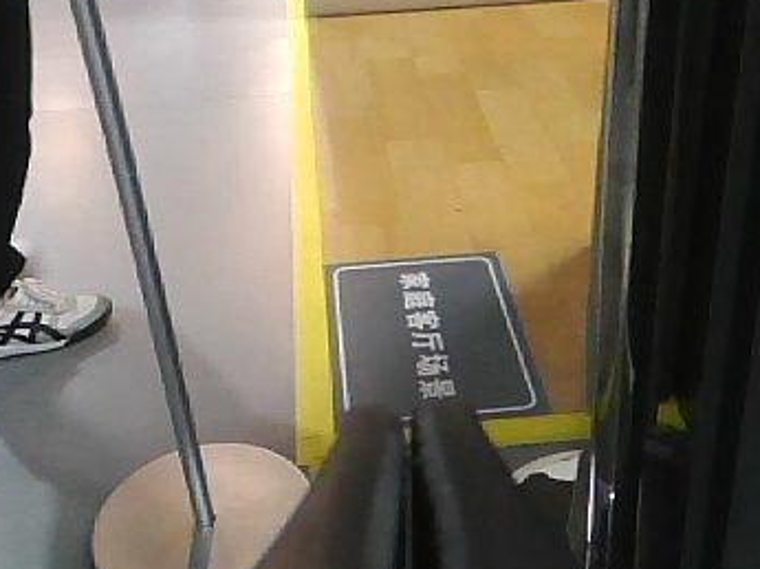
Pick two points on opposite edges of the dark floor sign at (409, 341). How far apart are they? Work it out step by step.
Actual size ≈ 29.7 cm
Edges: (336, 347), (521, 333)
Size in the image = sqrt((521 - 336)^2 + (347 - 333)^2) = 186 px
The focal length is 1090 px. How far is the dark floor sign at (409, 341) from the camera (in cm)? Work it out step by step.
Distance = focal length * actual size / size in the image = 1090 * 29.7 / 186 = 174.0 cm
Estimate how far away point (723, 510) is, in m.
0.538
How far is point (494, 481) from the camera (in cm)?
9.7
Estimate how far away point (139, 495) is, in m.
1.414
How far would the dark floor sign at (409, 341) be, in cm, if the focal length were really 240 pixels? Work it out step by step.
Distance = focal length * actual size / size in the image = 240 * 29.7 / 186 = 38.3 cm
